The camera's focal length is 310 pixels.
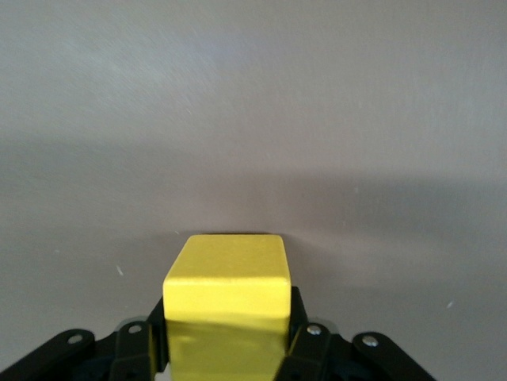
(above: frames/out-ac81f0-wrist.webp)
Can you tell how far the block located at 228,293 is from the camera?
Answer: 117 millimeters.
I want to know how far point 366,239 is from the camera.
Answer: 169 millimeters.
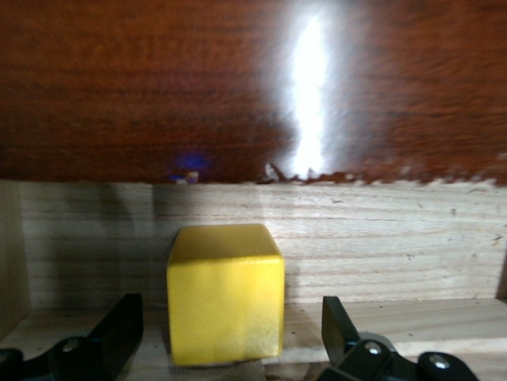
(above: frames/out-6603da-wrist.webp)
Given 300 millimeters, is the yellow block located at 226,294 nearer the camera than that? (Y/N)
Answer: Y.
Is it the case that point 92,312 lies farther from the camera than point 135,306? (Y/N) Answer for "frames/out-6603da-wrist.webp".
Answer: Y.
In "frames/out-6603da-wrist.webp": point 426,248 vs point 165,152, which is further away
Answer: Point 426,248.
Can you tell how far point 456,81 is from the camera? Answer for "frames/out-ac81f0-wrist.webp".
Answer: 151 millimeters.
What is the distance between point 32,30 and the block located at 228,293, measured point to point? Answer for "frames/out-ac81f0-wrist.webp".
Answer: 166 millimeters.
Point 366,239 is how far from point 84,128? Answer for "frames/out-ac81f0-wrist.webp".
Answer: 166 millimeters.
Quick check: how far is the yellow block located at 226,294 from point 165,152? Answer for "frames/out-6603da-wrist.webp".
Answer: 73 millimeters.
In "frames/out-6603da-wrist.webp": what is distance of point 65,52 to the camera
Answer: 72 millimeters.
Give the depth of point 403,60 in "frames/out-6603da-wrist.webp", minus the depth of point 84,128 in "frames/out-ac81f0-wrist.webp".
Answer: -84 millimeters.
